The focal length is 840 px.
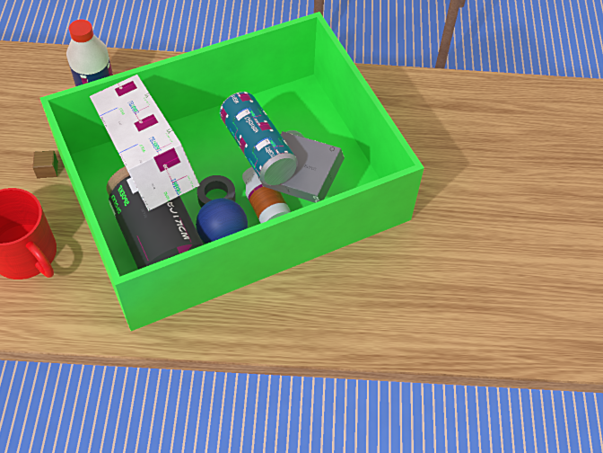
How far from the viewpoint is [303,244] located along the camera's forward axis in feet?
3.495

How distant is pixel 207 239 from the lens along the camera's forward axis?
107.1cm

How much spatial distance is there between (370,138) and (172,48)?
1.583 meters

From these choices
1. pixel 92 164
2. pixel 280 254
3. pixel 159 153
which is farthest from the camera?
pixel 92 164

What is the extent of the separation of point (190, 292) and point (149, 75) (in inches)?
12.07

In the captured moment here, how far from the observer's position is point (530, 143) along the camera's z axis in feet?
4.019

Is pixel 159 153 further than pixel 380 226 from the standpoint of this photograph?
No

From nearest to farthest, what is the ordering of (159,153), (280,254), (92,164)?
1. (159,153)
2. (280,254)
3. (92,164)

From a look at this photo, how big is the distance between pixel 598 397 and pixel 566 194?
1021 mm

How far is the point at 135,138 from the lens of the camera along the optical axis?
985 millimetres

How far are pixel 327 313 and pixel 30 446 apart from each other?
3.752 ft

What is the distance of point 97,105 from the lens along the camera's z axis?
1060 mm

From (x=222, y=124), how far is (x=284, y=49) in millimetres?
140

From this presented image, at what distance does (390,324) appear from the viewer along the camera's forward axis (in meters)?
1.062

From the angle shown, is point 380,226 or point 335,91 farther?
point 335,91

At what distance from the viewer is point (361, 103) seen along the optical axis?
114.4cm

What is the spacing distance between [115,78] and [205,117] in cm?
16.3

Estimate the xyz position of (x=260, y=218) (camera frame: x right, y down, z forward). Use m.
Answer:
(-0.054, -0.010, 1.106)

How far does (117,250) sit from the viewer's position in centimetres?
110.6

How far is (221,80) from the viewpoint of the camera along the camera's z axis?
3.942ft

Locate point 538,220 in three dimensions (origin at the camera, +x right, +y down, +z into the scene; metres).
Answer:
(0.328, -0.008, 1.152)

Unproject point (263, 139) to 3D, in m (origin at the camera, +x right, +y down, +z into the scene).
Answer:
(-0.048, -0.108, 1.054)
